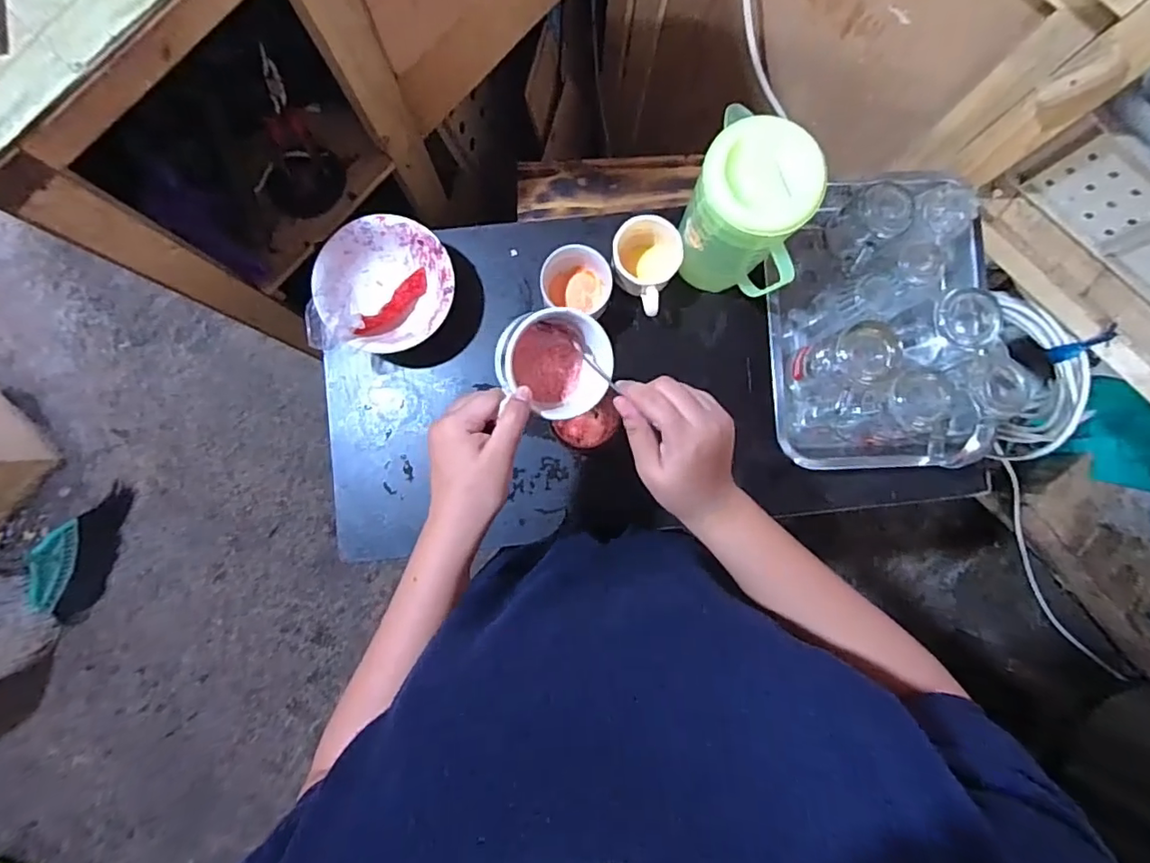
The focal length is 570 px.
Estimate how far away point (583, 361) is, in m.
0.44
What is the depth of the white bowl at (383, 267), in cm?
66.3
